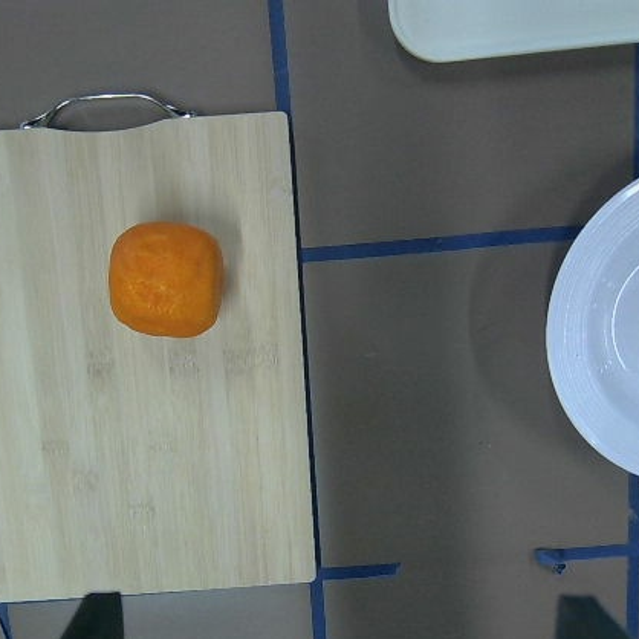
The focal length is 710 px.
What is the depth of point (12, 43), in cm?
46.8
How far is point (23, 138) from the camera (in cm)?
47.5
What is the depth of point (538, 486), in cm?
52.7
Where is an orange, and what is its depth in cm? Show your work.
Location: (167, 263)
Opposite edges: (109, 275), (222, 283)
Span in the image = √((222 - 109)² + (283 - 275)²) = 113 px
True span ≈ 6.8 cm
Distance from the camera = focal length · true span / span in the image = 710 · 6.8 / 113 = 42.7 cm
